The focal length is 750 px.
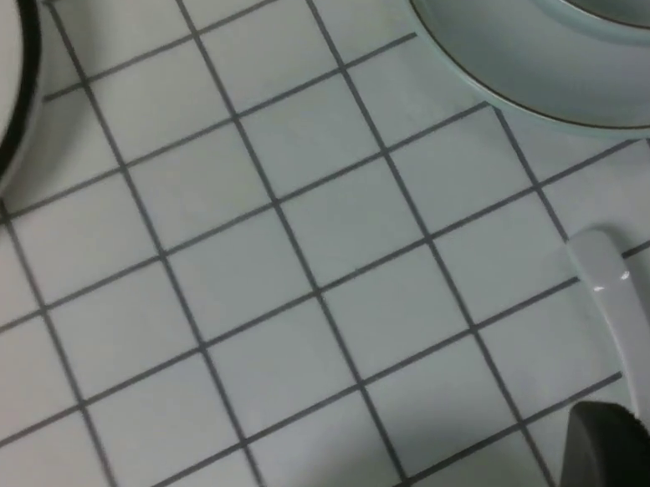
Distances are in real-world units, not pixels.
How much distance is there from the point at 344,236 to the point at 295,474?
0.299 ft

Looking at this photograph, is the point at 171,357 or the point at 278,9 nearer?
the point at 171,357

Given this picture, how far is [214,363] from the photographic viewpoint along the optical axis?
28.5 cm

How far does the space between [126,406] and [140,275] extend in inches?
1.95

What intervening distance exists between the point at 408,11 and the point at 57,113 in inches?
5.65

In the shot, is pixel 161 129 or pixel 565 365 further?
pixel 161 129

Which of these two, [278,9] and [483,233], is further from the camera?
[278,9]

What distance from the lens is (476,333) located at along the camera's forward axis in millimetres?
285

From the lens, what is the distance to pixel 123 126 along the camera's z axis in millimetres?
305

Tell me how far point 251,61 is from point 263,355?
11.9 centimetres

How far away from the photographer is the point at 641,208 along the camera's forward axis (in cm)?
29.4

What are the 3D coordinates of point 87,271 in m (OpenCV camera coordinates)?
(-0.091, 0.011, 0.293)

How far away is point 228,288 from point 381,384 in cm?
6.9

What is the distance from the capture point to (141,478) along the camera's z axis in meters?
0.28

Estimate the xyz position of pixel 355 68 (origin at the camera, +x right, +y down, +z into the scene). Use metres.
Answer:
(0.012, -0.071, 0.308)

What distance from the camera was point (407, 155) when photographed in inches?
11.81

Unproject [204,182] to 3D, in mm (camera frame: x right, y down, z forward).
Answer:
(-47, -24, 299)

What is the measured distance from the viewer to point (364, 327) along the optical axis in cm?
28.6

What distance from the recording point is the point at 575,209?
29.4 cm

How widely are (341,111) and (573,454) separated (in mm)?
213

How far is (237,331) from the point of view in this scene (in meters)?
0.29
